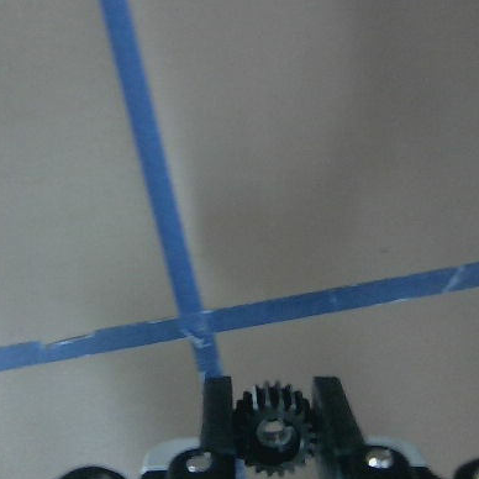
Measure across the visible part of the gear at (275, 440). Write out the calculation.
Real size ≈ 2.2 cm
Endpoints: (264, 383), (282, 473)
Size in the image = √((282 − 264)² + (473 − 383)²) = 92 px
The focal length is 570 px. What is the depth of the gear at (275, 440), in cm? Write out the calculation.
Distance from the camera = focal length × real size ÷ size in the image = 570 × 2.2 ÷ 92 = 13.6 cm
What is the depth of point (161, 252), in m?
0.223
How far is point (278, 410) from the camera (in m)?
0.141
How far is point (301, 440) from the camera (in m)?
0.124
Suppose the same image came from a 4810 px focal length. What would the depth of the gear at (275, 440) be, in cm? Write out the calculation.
Distance from the camera = focal length × real size ÷ size in the image = 4810 × 2.2 ÷ 92 = 115.0 cm
